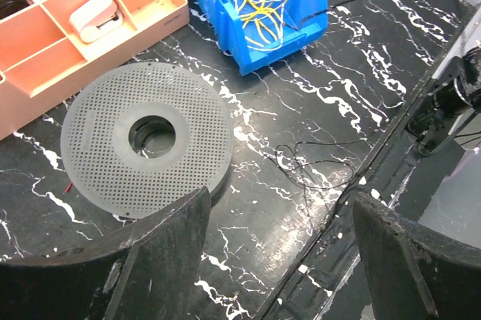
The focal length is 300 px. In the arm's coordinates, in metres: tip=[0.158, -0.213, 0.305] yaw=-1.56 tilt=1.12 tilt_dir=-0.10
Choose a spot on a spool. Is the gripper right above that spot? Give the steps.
Spool: pixel (148, 141)
Going straight down, the gripper lands at: (234, 215)
Gap right in the image ≈ -0.126 m
Gap up in the image ≈ 0.103 m
Image right, in the arm's axes = (cos(yaw), sin(yaw)) = (cos(-1.56), sin(-1.56)) = (0.011, -1.000)
Image up, in the arm's axes = (-sin(yaw), cos(yaw)) = (1.000, 0.011)
Move = gap right · image right + gap up · image up = -0.126 · (0.011, -1.000) + 0.103 · (1.000, 0.011) = (0.102, 0.127) m
New position = tip + move = (0.158, -0.213) + (0.102, 0.127) = (0.260, -0.086) m
Distance to move = √(0.102² + 0.127²) = 0.163 m
Lined up (within 0.02 m)? 0.163 ≥ 0.02, so no
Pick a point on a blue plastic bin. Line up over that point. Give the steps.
Blue plastic bin: pixel (306, 3)
Going straight down, the gripper lands at: (234, 215)
Gap right in the image ≈ 0.091 m
Gap up in the image ≈ 0.321 m
Image right, in the arm's axes = (cos(yaw), sin(yaw)) = (cos(-1.56), sin(-1.56)) = (0.011, -1.000)
Image up, in the arm's axes = (-sin(yaw), cos(yaw)) = (1.000, 0.011)
Move = gap right · image right + gap up · image up = 0.091 · (0.011, -1.000) + 0.321 · (1.000, 0.011) = (0.322, -0.087) m
New position = tip + move = (0.158, -0.213) + (0.322, -0.087) = (0.480, -0.300) m
Distance to move = √(0.322² + (-0.087)²) = 0.334 m
Lined up before moving (within 0.02 m)? 0.334 ≥ 0.02, so no
